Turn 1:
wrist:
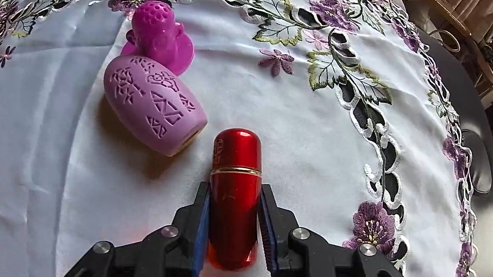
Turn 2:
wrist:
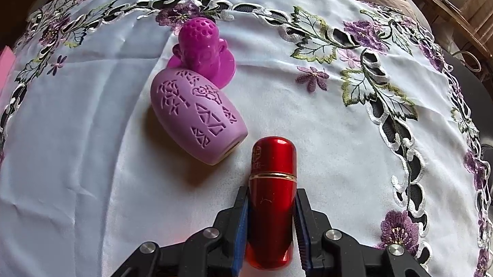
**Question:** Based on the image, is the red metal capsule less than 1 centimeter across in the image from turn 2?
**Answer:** no

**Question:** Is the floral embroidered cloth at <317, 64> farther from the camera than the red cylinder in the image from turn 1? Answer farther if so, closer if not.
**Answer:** farther

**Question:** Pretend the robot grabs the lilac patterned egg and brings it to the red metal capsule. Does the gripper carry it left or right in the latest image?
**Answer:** right

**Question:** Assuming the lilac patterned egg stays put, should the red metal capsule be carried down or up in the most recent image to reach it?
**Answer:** up

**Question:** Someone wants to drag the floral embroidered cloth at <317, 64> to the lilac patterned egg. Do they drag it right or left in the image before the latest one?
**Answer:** left

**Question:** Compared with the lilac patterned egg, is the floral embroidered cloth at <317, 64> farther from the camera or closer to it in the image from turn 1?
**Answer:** farther

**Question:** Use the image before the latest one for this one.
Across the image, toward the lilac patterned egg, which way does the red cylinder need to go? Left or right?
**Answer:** left

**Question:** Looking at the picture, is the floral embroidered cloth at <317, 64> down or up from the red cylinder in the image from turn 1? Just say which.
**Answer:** up

